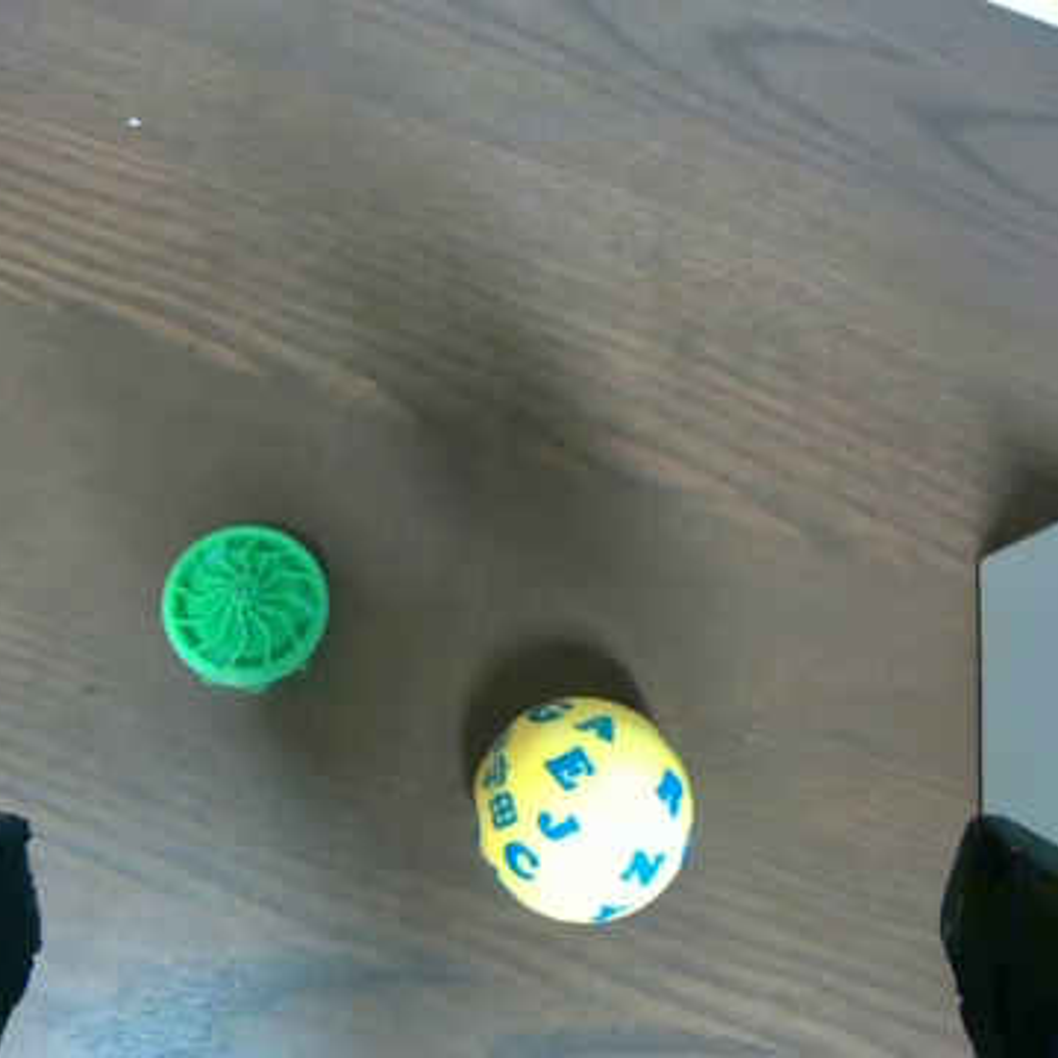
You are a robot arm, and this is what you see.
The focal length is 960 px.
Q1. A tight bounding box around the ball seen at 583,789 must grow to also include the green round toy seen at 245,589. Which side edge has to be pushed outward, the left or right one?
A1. Left

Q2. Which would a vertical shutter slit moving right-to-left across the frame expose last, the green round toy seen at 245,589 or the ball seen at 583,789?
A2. The green round toy

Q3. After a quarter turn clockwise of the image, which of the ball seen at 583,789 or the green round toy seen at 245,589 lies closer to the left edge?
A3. The ball

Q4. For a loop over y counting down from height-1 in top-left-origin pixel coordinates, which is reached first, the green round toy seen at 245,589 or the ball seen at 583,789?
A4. The ball

